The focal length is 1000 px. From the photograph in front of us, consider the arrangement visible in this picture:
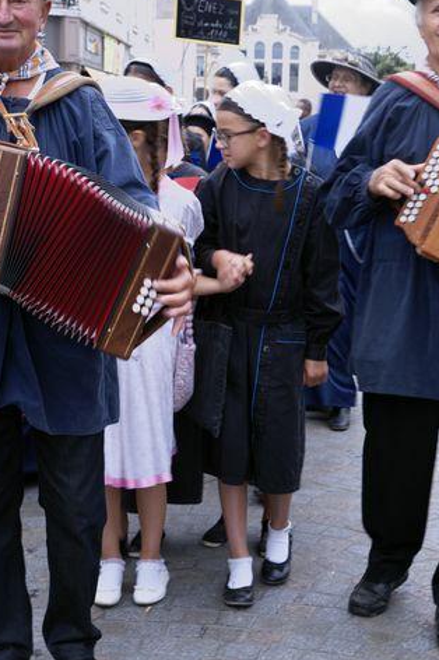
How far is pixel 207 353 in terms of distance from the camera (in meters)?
3.74

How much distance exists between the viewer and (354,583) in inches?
156

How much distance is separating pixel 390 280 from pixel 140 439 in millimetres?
1078

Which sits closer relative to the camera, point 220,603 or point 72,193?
point 72,193

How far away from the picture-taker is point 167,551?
14.0ft

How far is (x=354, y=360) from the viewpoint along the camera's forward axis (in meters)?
3.44

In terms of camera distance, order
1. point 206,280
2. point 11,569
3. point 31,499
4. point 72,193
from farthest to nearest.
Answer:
point 31,499 → point 206,280 → point 11,569 → point 72,193

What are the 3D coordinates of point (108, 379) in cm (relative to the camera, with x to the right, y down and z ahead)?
(-33, 15, 302)

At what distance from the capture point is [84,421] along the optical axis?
114 inches

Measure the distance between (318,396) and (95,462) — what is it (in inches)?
134

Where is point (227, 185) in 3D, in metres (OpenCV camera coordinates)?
(0.03, -0.55, 3.80)

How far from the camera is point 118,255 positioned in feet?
8.64

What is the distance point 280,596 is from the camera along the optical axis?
3831 mm

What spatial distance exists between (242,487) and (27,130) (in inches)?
66.4

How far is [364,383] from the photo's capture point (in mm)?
3390

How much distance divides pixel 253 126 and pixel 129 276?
1188 millimetres

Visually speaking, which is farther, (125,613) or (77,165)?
(125,613)

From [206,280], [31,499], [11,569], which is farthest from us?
[31,499]

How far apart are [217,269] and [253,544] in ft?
4.53

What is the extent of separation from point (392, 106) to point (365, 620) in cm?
182

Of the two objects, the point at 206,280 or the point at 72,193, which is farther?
the point at 206,280

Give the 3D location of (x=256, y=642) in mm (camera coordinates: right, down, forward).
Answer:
(127, 1075, 3436)

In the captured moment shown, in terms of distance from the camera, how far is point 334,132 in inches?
210
